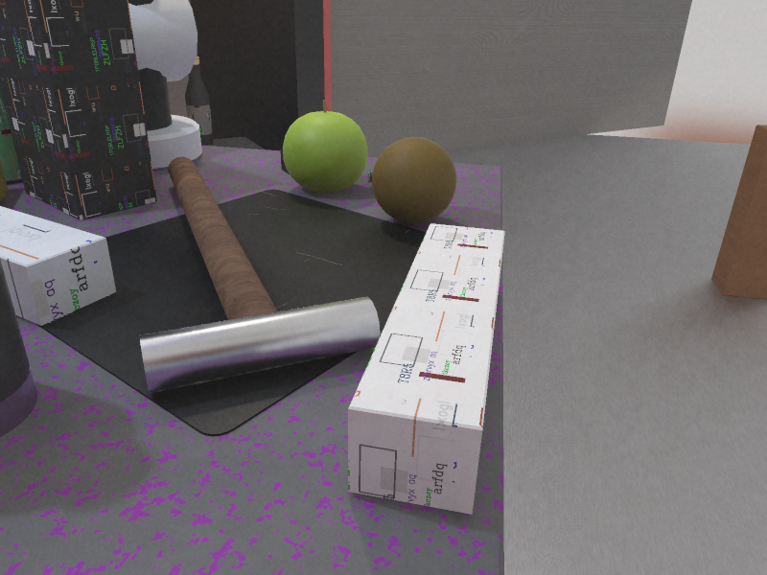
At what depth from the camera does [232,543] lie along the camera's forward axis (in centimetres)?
20.4

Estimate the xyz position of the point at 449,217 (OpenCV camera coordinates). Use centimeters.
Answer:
(5.5, -5.9, 50.6)

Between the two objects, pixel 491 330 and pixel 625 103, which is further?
pixel 625 103

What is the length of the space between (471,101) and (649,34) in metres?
1.671

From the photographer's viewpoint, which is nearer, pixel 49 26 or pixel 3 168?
pixel 49 26

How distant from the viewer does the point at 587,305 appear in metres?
2.085

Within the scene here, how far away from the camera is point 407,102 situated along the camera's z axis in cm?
377.8

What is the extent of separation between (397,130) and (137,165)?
3.454 meters

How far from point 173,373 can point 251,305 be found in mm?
53

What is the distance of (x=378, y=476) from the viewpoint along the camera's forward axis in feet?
0.715

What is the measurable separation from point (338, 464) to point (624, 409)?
4.887 feet

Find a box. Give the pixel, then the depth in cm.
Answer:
[429,377], 22.5 cm

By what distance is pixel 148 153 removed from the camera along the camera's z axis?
501 millimetres

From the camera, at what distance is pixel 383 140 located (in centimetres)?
380.2

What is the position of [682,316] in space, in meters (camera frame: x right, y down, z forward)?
(0.999, 0.098, 2.028)

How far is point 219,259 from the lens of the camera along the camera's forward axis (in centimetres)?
35.5

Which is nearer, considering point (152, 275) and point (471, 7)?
point (152, 275)

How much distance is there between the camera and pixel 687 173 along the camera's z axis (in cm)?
368.2
